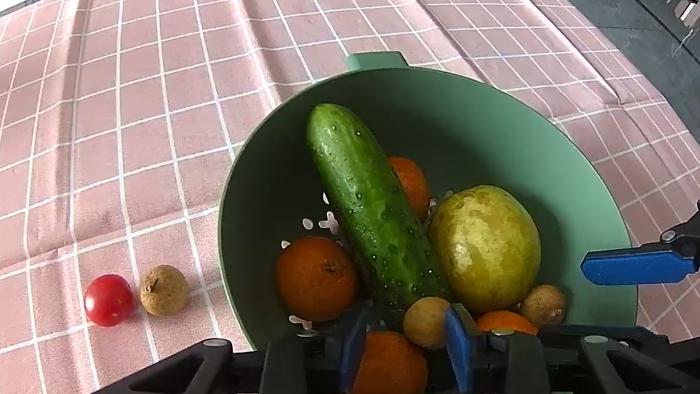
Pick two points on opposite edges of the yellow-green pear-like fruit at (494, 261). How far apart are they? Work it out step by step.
Actual span ≈ 6.6 cm
Edges: (465, 189), (513, 307)
Span in pixels = √((513 - 465)² + (307 - 189)²) = 127 px
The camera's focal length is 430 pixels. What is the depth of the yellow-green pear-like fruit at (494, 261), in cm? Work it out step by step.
Distance = focal length · actual span / span in pixels = 430 · 6.6 / 127 = 22.3 cm
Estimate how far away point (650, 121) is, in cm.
41.0
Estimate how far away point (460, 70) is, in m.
0.354
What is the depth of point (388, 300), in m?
0.193
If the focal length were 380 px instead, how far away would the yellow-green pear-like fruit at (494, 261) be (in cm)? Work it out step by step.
Distance = focal length · actual span / span in pixels = 380 · 6.6 / 127 = 19.7 cm
